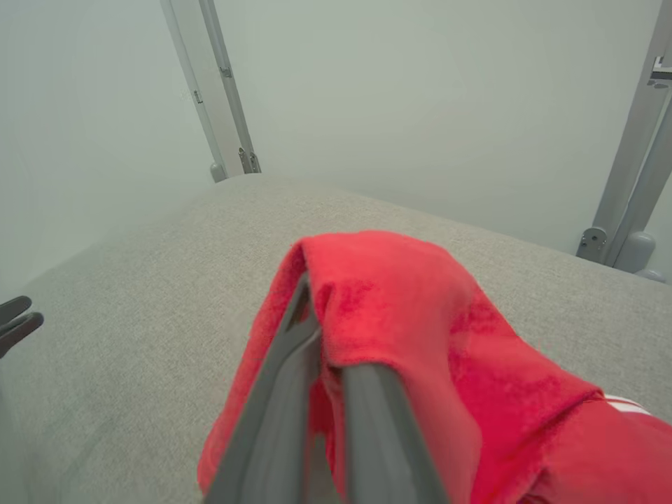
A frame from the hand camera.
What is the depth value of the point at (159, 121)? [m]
0.920 meters.
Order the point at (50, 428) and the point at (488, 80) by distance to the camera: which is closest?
The point at (50, 428).
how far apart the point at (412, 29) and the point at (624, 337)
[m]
0.595 meters.
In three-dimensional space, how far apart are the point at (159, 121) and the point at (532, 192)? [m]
0.926 meters.
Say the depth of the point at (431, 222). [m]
0.462 meters.
